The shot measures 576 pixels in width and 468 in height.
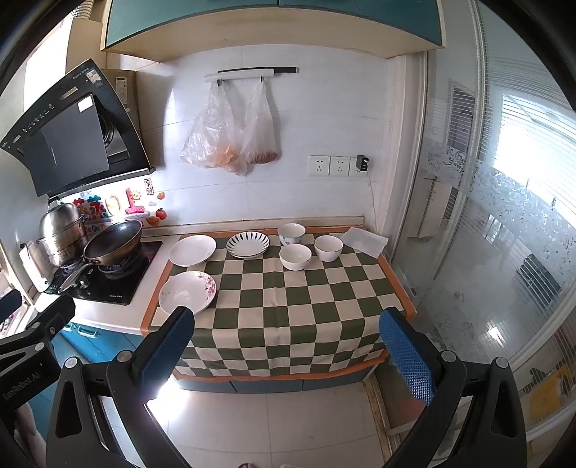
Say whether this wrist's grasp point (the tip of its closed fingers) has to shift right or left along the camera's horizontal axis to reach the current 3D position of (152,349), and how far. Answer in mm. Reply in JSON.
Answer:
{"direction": "left", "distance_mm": 57}

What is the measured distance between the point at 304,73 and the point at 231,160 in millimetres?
446

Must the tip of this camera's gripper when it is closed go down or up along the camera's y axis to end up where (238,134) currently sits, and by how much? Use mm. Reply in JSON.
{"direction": "up", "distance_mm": 422}

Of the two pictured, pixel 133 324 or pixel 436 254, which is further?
pixel 436 254

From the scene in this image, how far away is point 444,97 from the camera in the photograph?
18.93 inches

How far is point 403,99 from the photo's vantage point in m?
0.619

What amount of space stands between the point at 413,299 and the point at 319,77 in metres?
0.992

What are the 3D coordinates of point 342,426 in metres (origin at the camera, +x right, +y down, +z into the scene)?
(0.285, 0.990, 0.891)

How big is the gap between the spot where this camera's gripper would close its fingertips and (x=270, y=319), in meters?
0.534

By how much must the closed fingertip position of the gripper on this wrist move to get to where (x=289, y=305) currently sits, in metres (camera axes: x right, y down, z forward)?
(-0.001, 0.151, 0.543)

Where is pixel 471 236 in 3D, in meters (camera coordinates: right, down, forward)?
(0.551, -0.025, 0.511)

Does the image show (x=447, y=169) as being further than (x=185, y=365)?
No

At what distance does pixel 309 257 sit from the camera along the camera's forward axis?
2.592 ft

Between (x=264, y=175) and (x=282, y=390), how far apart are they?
3.433 ft

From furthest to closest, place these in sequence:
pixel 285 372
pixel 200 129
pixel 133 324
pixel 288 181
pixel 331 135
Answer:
pixel 288 181 → pixel 331 135 → pixel 285 372 → pixel 200 129 → pixel 133 324

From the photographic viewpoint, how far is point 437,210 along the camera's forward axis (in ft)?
2.166

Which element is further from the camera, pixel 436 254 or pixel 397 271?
pixel 397 271

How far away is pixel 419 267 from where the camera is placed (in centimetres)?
80.1

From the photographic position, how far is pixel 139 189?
85.1 centimetres

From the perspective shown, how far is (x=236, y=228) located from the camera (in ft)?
3.359

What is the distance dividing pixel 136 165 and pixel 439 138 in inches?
44.81

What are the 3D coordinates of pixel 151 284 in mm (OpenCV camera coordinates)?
(-527, 153, 718)

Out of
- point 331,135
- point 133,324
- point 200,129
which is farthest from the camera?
point 331,135

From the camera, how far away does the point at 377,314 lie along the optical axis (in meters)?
0.634

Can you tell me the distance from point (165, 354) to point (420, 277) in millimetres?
938

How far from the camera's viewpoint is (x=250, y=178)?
0.901 metres

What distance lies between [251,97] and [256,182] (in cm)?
36.1
